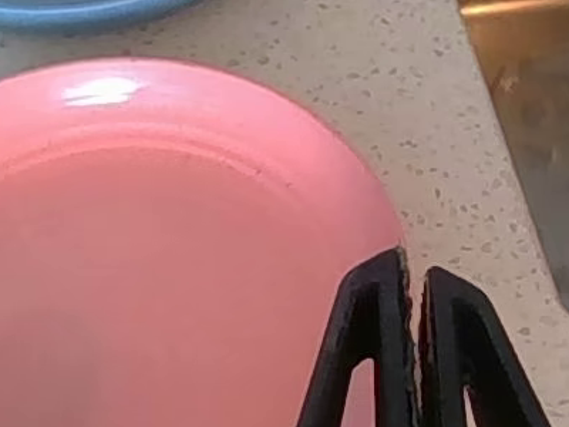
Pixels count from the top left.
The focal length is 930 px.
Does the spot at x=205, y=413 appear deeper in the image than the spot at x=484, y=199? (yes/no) No
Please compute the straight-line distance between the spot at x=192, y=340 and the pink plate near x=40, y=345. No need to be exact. Around 5 centimetres
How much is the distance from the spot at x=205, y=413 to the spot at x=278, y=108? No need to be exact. Around 11 centimetres
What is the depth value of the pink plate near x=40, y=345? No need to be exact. Around 31 centimetres
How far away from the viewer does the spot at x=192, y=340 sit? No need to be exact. Around 31 centimetres
